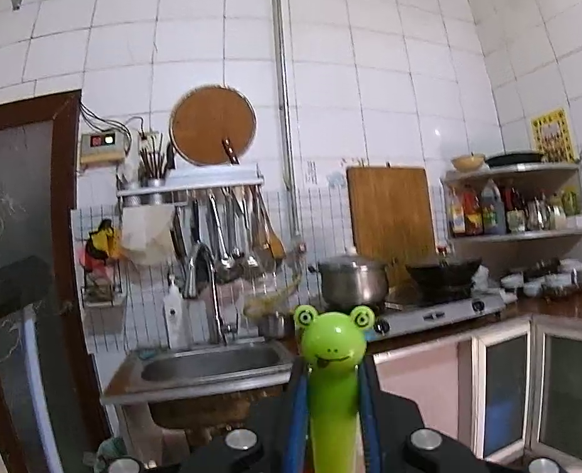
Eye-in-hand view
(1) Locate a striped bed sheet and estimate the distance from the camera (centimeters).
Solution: I don't see a striped bed sheet.
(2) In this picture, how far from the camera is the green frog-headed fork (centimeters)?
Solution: 10 cm from the camera.
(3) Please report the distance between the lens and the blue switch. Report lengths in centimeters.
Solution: This photo doesn't show any blue switch.
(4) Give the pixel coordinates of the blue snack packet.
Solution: I can't spot any blue snack packet.
